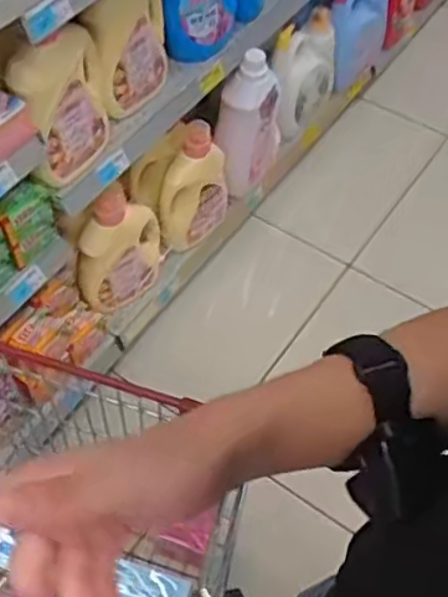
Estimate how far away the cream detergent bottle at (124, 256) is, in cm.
138.9
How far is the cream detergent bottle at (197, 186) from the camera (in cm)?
146.5
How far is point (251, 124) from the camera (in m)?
1.47
